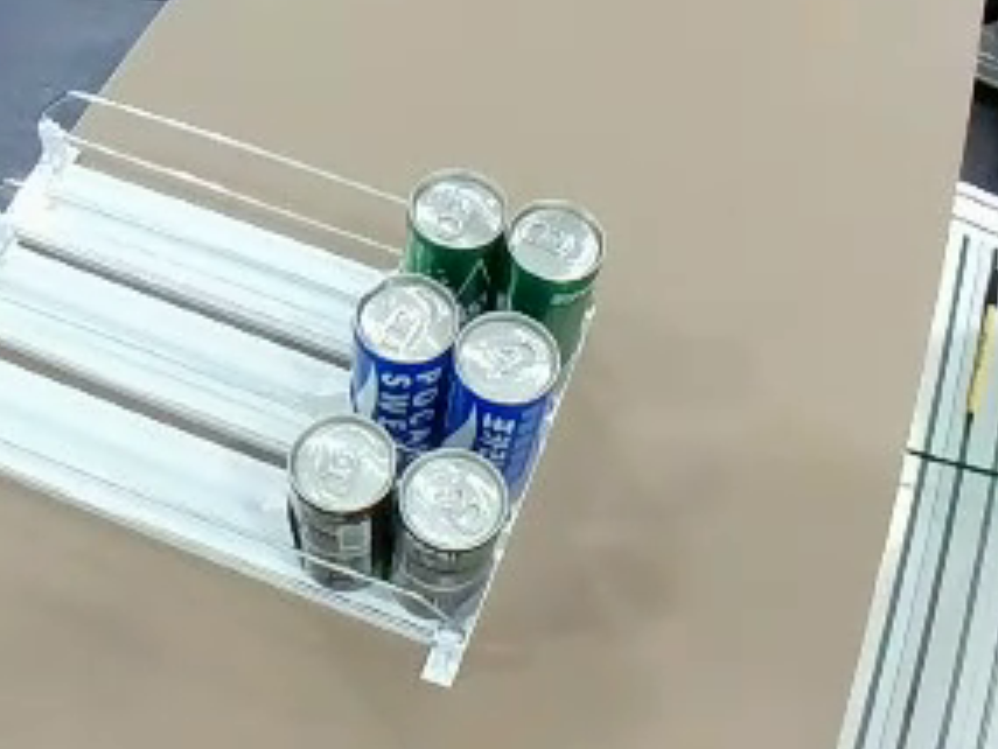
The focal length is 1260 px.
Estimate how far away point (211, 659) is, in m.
0.669
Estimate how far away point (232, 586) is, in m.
0.689
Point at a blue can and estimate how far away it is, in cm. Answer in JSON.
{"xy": [404, 320], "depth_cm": 60.9}
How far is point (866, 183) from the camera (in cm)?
86.5
